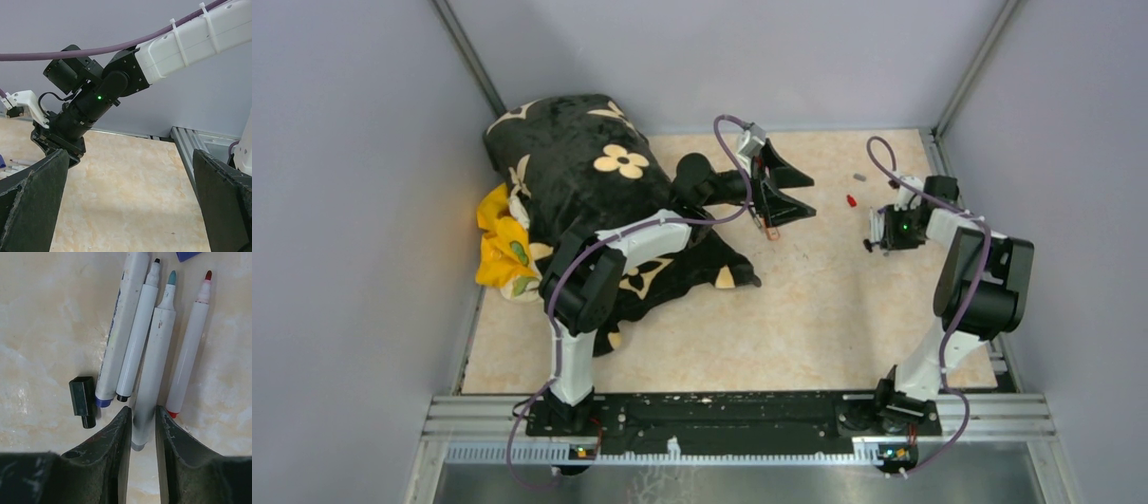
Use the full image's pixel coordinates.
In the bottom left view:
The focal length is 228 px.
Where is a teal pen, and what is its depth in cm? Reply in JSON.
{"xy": [157, 357], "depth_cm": 13.4}
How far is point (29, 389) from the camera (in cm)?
15.8
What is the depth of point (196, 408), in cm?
15.1
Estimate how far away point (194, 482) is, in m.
0.05
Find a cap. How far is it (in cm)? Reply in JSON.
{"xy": [82, 400], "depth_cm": 14.4}
